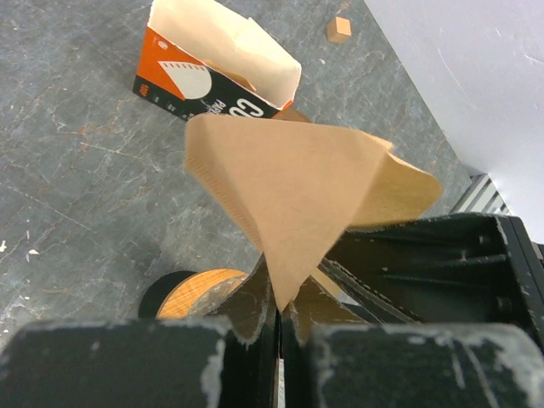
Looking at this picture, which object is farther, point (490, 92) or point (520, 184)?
point (520, 184)

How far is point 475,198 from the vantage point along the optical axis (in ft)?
2.150

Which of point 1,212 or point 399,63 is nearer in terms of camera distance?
point 1,212

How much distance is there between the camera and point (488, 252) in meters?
0.140

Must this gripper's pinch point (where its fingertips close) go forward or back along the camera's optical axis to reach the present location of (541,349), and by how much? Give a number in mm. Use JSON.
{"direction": "back", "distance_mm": 46}

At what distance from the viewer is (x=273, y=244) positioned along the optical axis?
111 mm

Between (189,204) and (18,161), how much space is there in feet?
0.555

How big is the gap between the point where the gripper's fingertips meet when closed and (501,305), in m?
0.083

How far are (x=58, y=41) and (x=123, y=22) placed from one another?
7.3 centimetres

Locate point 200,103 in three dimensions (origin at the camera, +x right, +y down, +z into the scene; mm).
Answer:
(-74, -104, 383)

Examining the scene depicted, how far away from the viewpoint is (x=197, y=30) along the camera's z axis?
0.345 metres

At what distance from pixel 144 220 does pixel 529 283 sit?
1.187ft

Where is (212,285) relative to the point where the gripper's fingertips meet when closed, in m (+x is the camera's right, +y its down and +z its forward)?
(-0.049, 0.042, 0.131)

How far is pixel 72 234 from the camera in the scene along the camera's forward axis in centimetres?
37.1

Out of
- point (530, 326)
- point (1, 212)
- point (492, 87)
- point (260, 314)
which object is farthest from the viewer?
point (492, 87)

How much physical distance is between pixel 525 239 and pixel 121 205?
365 mm

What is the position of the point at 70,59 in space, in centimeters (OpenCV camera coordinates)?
(-21.1, -15.1, 39.1)

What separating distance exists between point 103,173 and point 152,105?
95 millimetres

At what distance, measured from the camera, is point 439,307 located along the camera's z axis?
0.136 meters

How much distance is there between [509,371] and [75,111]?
435 millimetres

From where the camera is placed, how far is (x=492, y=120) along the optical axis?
0.608m

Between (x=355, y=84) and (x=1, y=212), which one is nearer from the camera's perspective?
(x=1, y=212)

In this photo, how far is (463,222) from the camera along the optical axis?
5.68 inches

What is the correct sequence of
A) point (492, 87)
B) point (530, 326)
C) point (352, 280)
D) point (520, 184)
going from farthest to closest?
point (520, 184), point (492, 87), point (352, 280), point (530, 326)

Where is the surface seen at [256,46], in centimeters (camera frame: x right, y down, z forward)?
(-1.5, -15.2, 35.5)

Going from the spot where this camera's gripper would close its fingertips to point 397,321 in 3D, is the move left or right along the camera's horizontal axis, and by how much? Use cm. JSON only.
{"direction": "right", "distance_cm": 4.1}

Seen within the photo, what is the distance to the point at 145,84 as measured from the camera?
0.388 m
